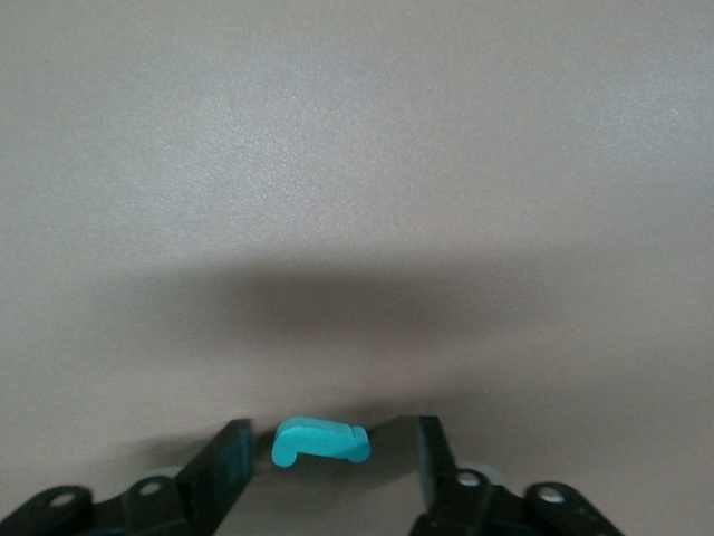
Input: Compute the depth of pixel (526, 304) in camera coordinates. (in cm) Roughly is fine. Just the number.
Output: 15
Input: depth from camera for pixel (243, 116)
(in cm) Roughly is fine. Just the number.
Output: 14
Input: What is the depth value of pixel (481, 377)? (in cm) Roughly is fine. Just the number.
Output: 16
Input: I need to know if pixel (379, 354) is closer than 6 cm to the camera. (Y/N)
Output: N
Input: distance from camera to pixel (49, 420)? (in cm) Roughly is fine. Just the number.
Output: 14
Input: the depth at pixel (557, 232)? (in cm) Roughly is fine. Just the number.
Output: 15
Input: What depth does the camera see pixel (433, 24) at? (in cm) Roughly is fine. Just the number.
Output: 14
